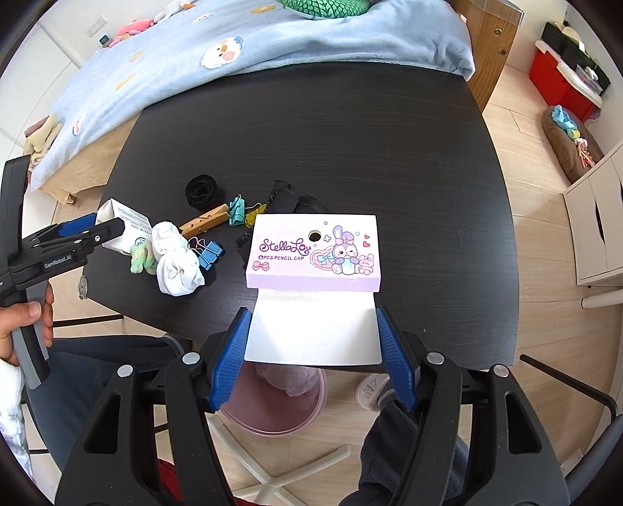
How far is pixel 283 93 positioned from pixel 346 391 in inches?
24.07

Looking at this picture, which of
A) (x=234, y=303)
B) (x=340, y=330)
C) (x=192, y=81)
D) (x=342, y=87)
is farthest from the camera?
(x=192, y=81)

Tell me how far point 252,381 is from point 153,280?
36.6cm

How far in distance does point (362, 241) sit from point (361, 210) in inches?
3.93

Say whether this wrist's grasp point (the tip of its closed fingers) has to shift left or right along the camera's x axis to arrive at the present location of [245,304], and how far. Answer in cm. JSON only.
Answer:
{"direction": "left", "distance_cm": 5.9}

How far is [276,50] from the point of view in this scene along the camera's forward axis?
259 mm

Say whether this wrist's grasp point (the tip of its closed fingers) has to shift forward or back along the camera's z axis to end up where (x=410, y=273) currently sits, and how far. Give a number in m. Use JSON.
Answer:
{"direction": "forward", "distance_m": 0.058}

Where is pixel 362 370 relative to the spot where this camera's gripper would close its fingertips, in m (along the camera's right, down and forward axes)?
(0.041, 0.061, 0.047)

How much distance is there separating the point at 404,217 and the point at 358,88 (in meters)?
0.185

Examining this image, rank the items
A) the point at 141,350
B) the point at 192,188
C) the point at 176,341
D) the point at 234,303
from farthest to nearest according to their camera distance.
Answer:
the point at 176,341 → the point at 141,350 → the point at 192,188 → the point at 234,303

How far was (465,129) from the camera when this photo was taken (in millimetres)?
212

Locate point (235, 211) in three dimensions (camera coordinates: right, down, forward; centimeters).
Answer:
(-7.1, -3.8, 21.4)

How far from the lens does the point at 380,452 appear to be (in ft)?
0.657

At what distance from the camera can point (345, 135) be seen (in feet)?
0.760

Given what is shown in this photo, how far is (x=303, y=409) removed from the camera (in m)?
0.400

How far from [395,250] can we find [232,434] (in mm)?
683

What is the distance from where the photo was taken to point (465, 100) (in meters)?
0.223

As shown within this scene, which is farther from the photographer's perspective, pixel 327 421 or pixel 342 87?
pixel 327 421

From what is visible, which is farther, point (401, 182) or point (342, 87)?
point (342, 87)

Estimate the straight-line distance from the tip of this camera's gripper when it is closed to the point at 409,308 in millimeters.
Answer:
95

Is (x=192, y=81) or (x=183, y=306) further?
(x=192, y=81)

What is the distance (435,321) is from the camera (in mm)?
173

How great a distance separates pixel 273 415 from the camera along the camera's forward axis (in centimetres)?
39.1

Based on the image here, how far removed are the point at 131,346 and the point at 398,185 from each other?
0.499 m

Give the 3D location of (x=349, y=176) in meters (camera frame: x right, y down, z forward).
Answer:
(0.036, -0.072, 0.218)

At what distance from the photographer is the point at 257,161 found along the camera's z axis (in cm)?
24.1

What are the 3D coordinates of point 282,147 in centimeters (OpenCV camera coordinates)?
(-3.2, -11.3, 24.0)
